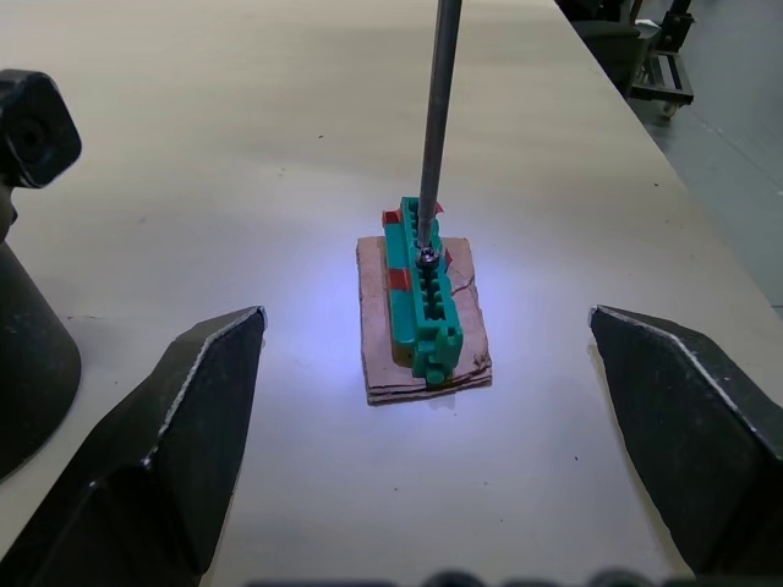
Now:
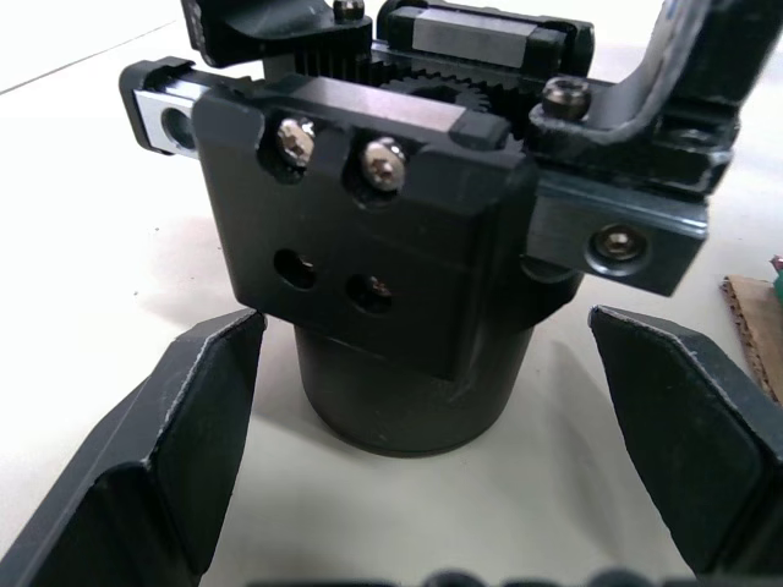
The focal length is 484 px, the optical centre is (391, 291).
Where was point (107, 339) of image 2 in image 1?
out of view
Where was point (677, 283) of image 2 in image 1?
moved
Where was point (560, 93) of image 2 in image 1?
moved
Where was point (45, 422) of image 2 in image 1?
out of view
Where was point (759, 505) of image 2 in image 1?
on the gripper
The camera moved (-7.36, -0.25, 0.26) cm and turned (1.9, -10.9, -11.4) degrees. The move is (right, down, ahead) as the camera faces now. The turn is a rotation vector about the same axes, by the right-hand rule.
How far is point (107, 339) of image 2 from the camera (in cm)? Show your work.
Match in image 1: out of view, so can't triangulate
Estimated depth ≈ 11.0 cm
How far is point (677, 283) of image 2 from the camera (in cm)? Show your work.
Match in image 1: it moved, so can't triangulate
Estimated depth ≈ 5.4 cm
